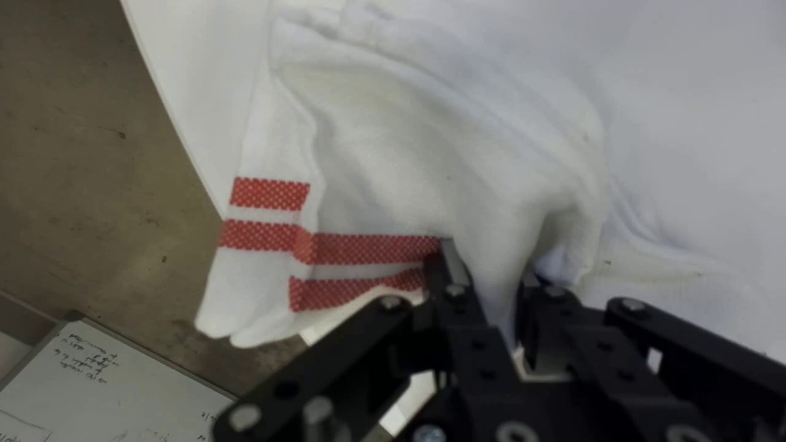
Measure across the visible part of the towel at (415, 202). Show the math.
Actual size: about 12.4 cm
Endpoints: (241, 159), (597, 248)
Size in the image = sqrt((597 - 241)^2 + (248 - 159)^2) = 367 px
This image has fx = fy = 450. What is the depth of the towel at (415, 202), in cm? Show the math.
Distance = focal length * actual size / size in the image = 450 * 12.4 / 367 = 15.2 cm
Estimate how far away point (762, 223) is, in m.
0.17
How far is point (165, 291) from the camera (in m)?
1.30
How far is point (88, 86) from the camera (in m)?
0.99
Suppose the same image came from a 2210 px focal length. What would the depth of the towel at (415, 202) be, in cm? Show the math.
Distance = focal length * actual size / size in the image = 2210 * 12.4 / 367 = 74.7 cm
